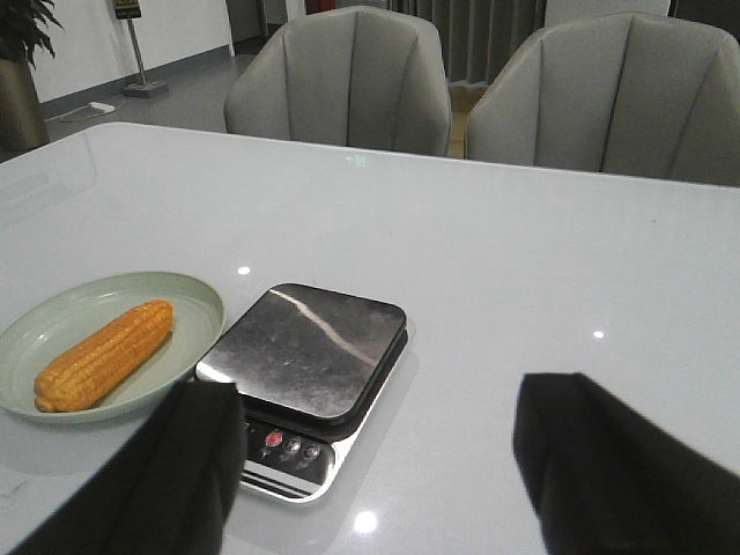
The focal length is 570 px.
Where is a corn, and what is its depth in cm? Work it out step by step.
Position in the image: (86, 372)
Opposite edges: (36, 406), (173, 315)
Size in pixels = sqrt((173 - 36)^2 + (406 - 315)^2) = 164 px
Actual size ≈ 13.0 cm
Distance from the camera = focal length * actual size / size in pixels = 570 * 13.0 / 164 = 45.2 cm
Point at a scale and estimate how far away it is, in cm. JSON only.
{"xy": [309, 357], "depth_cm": 44.8}
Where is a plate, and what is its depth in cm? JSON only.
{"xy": [65, 318], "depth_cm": 55.1}
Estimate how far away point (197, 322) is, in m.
0.54
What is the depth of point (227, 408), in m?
0.10
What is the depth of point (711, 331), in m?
0.52
